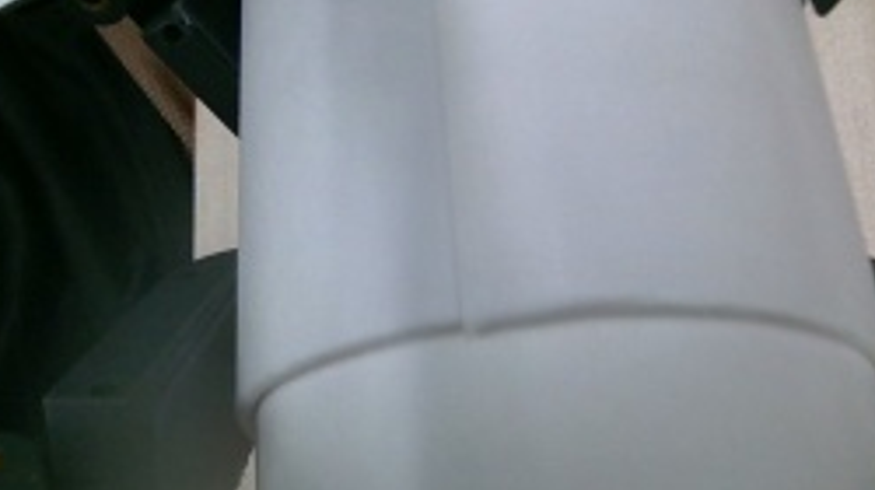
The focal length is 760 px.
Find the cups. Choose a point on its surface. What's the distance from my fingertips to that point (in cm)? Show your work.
Where the fingertips would meet: at (524, 288), depth ≈ 11.2 cm
Cups: at (565, 176), depth ≈ 5.7 cm
Forward = object depth - fingertip depth = 5.7 - 11.2 = -5.5 cm
Right of the fingertips ≈ -0.1 cm
Down from the fingertips ≈ -1.2 cm
Total distance = sqrt(forward^2 + right^2 + down^2) = sqrt((-5.5)^2 + (-0.1)^2 + (-1.2)^2) = 5.6 cm
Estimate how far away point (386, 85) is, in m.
0.067
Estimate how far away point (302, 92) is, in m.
0.079
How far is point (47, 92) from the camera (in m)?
0.293
